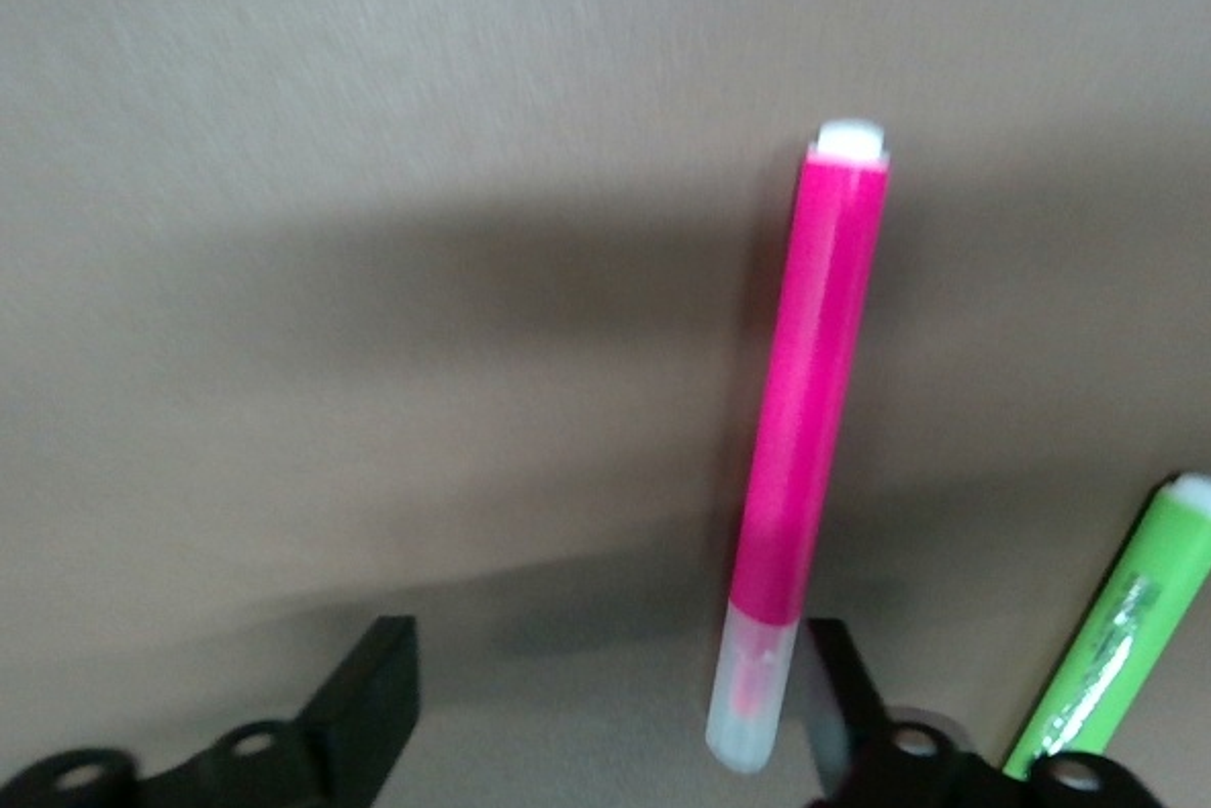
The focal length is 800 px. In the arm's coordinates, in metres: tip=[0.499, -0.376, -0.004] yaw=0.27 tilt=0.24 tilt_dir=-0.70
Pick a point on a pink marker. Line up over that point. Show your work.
Pink marker: at (847, 166)
Spot straight below the gripper: (610, 642)
Gap right in the picture ≈ 0.043 m
Gap up in the picture ≈ 0.097 m
Picture right, in the arm's axes = (cos(yaw), sin(yaw)) = (cos(0.27), sin(0.27)) = (0.964, 0.267)
Picture up, in the arm's axes = (-sin(yaw), cos(yaw)) = (-0.267, 0.964)
Move = gap right × picture right + gap up × picture up = 0.043 × (0.964, 0.267) + 0.097 × (-0.267, 0.964) = (0.016, 0.105) m
Goal = tip + move = (0.499, -0.376) + (0.016, 0.105) = (0.515, -0.271) m
Length of the move = √(0.016² + 0.105²) = 0.106 m
Lined up before moving (within 0.02 m)? 0.106 ≥ 0.02, so no
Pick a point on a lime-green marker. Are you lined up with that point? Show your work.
Lime-green marker: at (1179, 539)
Spot straight below the gripper: (610, 642)
Gap right in the picture ≈ 0.121 m
Gap up in the picture ≈ 0.017 m
Picture right, in the arm's axes = (cos(yaw), sin(yaw)) = (cos(0.27), sin(0.27)) = (0.964, 0.267)
Picture up, in the arm's axes = (-sin(yaw), cos(yaw)) = (-0.267, 0.964)
Move = gap right × picture right + gap up × picture up = 0.121 × (0.964, 0.267) + 0.017 × (-0.267, 0.964) = (0.112, 0.049) m
Goal = tip + move = (0.499, -0.376) + (0.112, 0.049) = (0.611, -0.327) m
Length of the move = √(0.112² + 0.049²) = 0.122 m
Lined up (within 0.02 m)? 0.122 ≥ 0.02, so no
